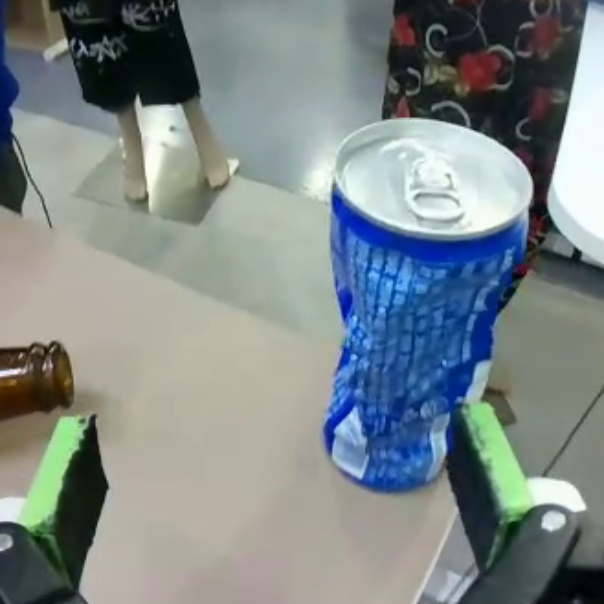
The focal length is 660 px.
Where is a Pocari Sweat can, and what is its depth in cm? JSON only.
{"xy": [419, 303], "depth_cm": 16.3}
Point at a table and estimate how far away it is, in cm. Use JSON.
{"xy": [190, 384], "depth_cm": 27.0}
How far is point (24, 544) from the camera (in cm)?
9.0
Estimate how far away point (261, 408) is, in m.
0.26
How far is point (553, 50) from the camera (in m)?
0.66
